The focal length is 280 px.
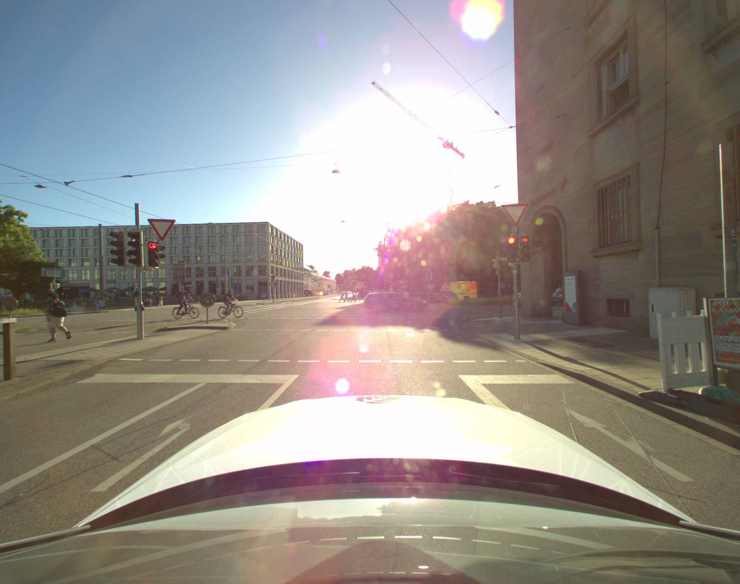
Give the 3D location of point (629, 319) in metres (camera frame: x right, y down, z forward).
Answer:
(7.58, 0.86, 8.25)

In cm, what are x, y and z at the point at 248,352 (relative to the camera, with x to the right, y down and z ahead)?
(-329, 159, 718)

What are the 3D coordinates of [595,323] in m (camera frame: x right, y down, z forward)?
(7.56, 1.12, 9.48)

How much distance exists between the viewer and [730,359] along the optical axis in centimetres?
348

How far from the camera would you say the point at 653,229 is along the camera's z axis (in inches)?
294

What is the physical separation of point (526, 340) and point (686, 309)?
4.71m

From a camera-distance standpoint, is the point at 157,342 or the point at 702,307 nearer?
the point at 702,307

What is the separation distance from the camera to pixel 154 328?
514 inches

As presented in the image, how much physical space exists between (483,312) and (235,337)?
14.9 m

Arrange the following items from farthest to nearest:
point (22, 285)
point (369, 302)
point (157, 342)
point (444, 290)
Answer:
point (22, 285) > point (444, 290) > point (369, 302) > point (157, 342)

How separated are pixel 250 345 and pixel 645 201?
1177 cm

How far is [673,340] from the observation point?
12.1 feet

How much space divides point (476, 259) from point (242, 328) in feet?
127

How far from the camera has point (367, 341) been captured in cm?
873

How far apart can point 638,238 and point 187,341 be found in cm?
1383

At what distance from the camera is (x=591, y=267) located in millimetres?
9658

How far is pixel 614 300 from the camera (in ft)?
29.3

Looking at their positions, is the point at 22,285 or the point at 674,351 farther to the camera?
the point at 22,285

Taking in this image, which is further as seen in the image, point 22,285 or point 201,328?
point 22,285

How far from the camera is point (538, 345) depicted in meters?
7.41

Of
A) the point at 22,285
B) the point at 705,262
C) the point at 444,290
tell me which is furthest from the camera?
the point at 22,285

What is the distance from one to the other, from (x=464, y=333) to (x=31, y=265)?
5825 cm

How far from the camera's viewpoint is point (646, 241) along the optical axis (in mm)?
7655
